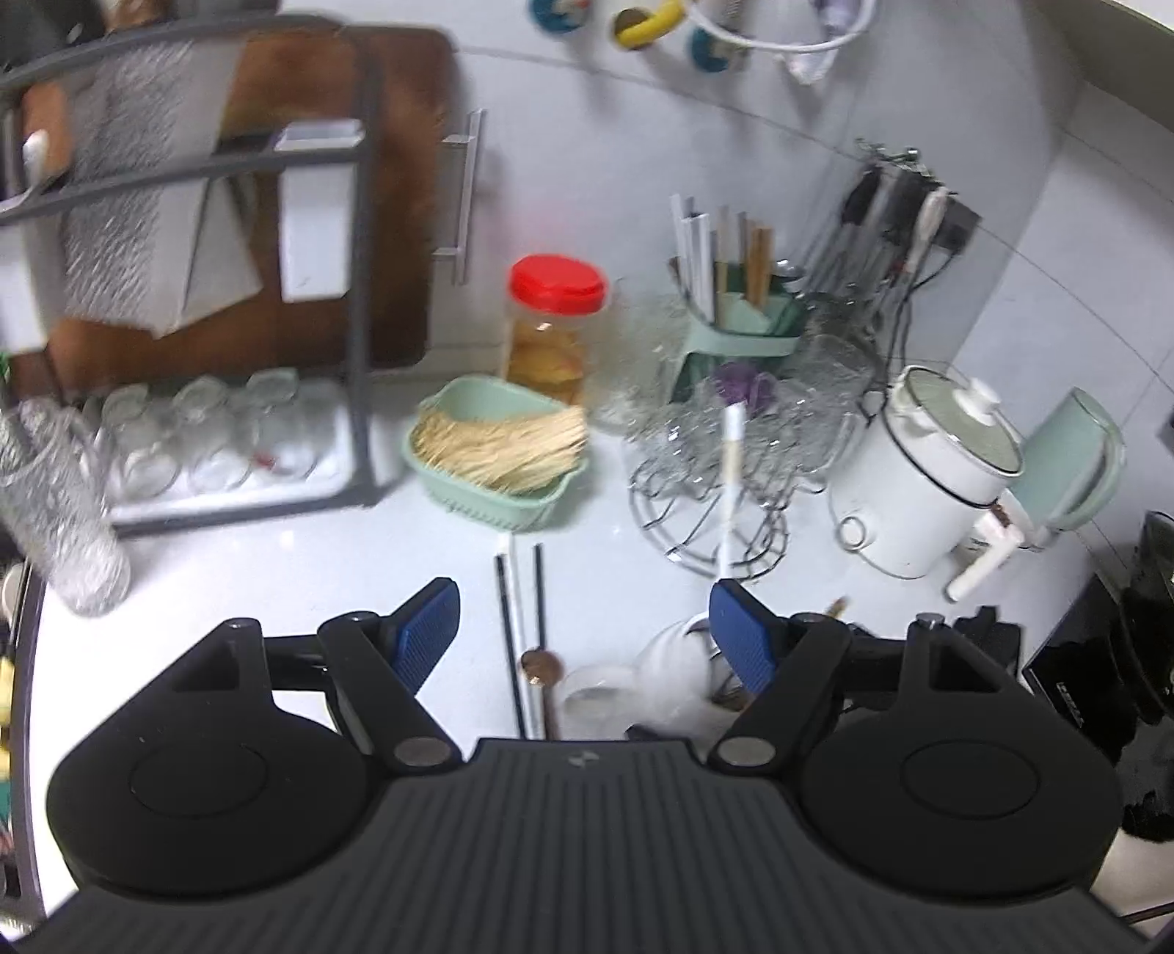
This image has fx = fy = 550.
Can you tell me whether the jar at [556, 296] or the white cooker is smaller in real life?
The jar.
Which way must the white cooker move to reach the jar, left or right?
Left.
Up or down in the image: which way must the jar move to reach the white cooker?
Down.
